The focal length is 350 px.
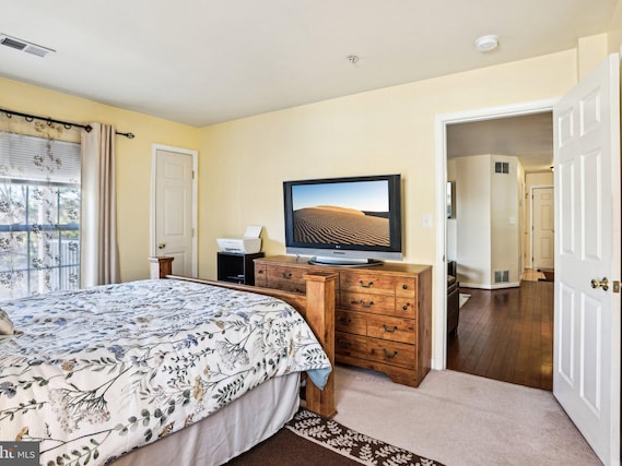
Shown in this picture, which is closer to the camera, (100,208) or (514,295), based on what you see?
(100,208)

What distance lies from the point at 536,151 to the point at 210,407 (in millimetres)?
6584

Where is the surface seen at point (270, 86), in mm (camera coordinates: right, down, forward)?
(-365, -1327, 3214)

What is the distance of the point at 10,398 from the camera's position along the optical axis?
1.09 metres

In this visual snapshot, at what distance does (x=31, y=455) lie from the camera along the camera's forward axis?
1.08 meters

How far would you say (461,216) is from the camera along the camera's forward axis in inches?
263

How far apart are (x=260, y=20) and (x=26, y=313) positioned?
2.13m

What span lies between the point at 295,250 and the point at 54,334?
7.49 ft

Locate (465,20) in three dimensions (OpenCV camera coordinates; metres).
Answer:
(0.94, -1.29, 2.14)

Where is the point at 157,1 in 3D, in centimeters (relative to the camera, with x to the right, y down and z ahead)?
(-85, -129, 197)

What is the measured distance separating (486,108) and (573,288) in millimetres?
1487

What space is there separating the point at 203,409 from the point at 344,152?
8.62ft

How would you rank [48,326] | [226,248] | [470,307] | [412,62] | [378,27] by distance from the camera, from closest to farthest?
[48,326] < [378,27] < [412,62] < [226,248] < [470,307]

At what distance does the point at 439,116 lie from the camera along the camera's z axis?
2969mm

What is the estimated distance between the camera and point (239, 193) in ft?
14.2

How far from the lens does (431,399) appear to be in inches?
96.8

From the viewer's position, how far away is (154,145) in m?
4.14

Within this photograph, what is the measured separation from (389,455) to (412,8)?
8.11 ft

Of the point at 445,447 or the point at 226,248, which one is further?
the point at 226,248

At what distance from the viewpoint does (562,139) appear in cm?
233

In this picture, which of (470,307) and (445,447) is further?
(470,307)

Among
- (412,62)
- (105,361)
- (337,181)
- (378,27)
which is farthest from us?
(337,181)

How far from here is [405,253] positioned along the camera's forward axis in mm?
3165
